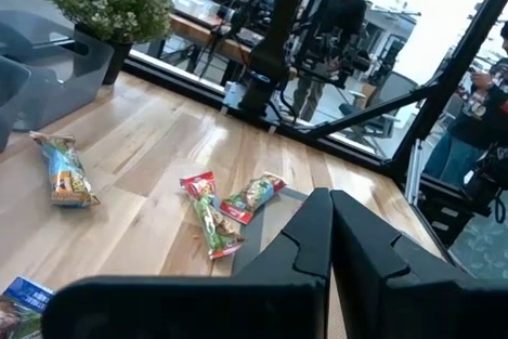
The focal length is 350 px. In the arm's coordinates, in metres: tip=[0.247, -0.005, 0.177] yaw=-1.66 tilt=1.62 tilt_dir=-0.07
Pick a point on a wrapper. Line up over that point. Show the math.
Wrapper: at (73, 192)
Spot straight below the gripper: below the image
Offset right in the image ≈ -0.170 m
Offset up in the image ≈ 0.194 m
Image right, in the arm's axes = (cos(yaw), sin(yaw)) = (cos(-1.66), sin(-1.66)) = (-0.089, -0.996)
Image up, in the arm's axes = (-sin(yaw), cos(yaw)) = (0.996, -0.089)
Move = offset right · image right + offset up · image up = -0.170 · (-0.089, -0.996) + 0.194 · (0.996, -0.089) = (0.208, 0.152) m
New position = tip + move = (0.247, -0.005) + (0.208, 0.152) = (0.455, 0.147) m
Distance to move = √(0.208² + 0.152²) = 0.258 m
Lined up before moving (within 0.02 m)? 0.258 ≥ 0.02, so no
